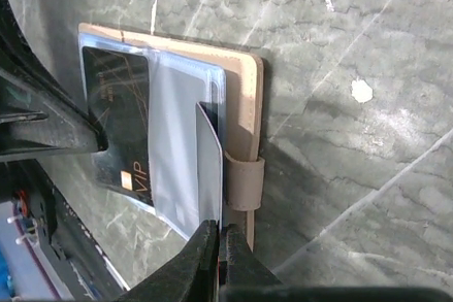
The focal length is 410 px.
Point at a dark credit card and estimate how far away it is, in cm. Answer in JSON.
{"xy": [117, 75], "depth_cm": 21.6}
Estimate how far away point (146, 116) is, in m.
0.206
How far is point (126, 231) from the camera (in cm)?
29.3
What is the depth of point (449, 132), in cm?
11.1
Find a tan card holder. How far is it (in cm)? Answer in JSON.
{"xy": [245, 69], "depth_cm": 15.1}
